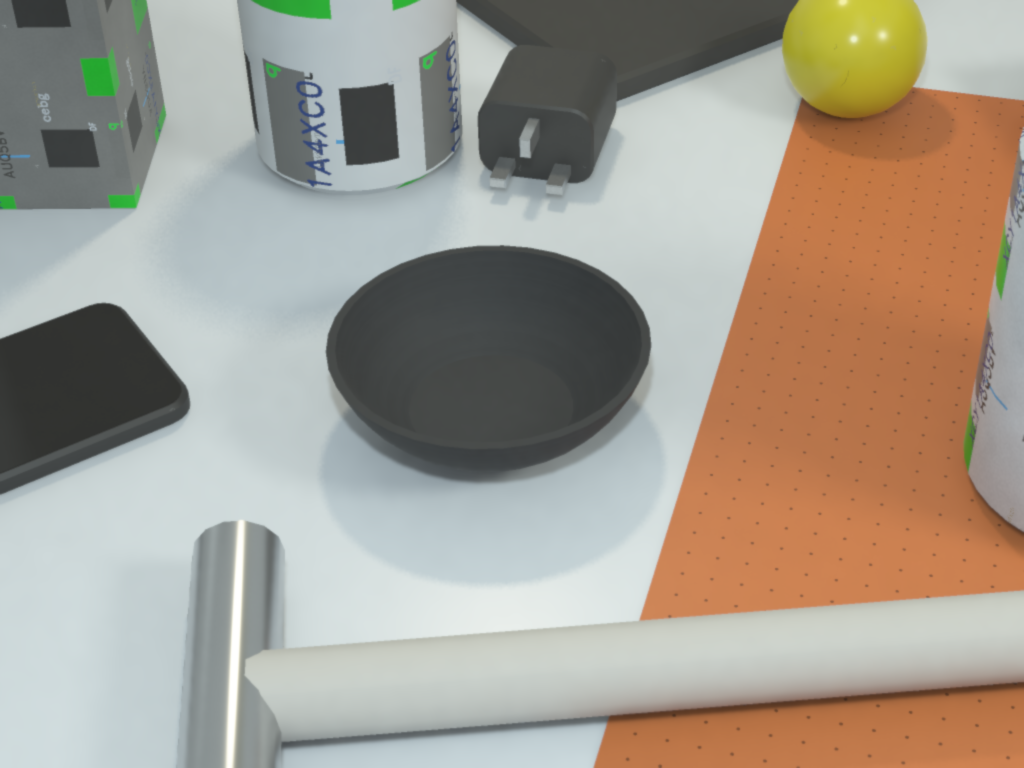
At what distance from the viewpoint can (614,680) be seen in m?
0.47

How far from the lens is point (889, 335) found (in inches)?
24.07

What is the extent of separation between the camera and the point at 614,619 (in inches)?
20.27

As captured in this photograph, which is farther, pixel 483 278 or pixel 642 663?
pixel 483 278

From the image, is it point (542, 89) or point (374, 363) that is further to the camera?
point (542, 89)

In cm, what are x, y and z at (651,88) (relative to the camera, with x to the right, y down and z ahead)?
(5.8, -12.3, 74.2)

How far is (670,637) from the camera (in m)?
0.47

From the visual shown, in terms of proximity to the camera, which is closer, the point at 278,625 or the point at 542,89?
the point at 278,625

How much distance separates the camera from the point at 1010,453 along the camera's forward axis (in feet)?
1.71

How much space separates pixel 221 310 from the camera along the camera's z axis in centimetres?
63.2

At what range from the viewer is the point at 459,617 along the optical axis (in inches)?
20.35

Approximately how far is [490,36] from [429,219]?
5.54 inches

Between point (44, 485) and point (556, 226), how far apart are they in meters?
0.21

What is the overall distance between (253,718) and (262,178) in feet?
0.96

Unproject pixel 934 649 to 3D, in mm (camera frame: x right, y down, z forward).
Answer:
(113, 71, 475)

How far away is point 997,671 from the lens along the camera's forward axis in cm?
47.8

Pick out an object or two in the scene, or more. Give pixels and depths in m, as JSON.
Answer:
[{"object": "bowl", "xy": [488, 355], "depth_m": 0.603}, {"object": "ball", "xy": [854, 53], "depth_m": 0.680}]
